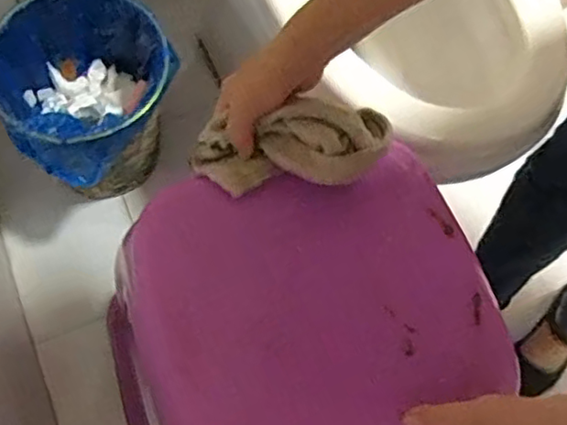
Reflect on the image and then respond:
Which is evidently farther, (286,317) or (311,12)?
(286,317)

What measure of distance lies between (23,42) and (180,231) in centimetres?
46.2

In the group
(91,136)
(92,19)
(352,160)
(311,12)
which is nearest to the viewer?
(311,12)

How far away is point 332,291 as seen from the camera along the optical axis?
1.793 feet

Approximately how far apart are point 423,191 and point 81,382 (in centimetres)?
63.3

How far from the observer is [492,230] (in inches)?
32.11

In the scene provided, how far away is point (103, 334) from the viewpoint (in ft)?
3.123

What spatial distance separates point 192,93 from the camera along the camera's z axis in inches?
44.22

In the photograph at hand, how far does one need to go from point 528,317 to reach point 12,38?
88.4cm

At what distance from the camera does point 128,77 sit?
96.5 centimetres

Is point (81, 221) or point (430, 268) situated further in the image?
point (81, 221)

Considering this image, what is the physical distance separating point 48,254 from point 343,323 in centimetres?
61.1

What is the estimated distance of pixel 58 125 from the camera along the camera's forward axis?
0.804 m

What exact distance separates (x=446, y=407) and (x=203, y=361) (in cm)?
22.2

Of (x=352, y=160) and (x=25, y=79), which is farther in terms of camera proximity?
(x=25, y=79)

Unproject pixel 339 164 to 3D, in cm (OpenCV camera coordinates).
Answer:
(4.5, -3.9, 50.1)

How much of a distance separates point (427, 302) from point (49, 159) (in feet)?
1.759

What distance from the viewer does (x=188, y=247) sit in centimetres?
56.4

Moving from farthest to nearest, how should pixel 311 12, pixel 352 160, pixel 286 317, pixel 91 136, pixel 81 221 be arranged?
1. pixel 81 221
2. pixel 91 136
3. pixel 286 317
4. pixel 352 160
5. pixel 311 12

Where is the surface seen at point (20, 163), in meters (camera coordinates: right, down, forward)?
(-0.455, -0.085, 1.034)

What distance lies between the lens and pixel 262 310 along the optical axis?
55.6 centimetres

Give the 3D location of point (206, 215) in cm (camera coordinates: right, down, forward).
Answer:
(-7.0, 0.3, 55.3)

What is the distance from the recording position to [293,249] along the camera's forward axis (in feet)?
1.813
